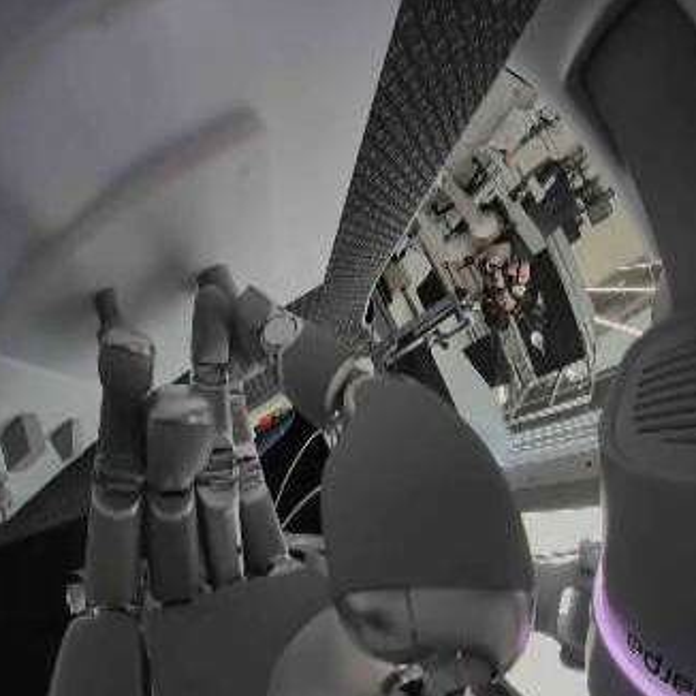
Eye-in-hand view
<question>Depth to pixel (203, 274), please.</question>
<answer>roughly 12.5 cm</answer>
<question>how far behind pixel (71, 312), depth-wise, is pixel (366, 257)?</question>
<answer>roughly 20.2 cm</answer>
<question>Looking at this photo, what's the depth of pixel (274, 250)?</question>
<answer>roughly 15.7 cm</answer>
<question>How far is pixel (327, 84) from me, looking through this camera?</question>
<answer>roughly 8.9 cm</answer>
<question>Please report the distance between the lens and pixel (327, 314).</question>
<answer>roughly 35.3 cm</answer>
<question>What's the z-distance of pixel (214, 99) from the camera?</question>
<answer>roughly 6.7 cm</answer>
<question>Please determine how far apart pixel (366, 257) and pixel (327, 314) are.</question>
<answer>roughly 9.4 cm</answer>
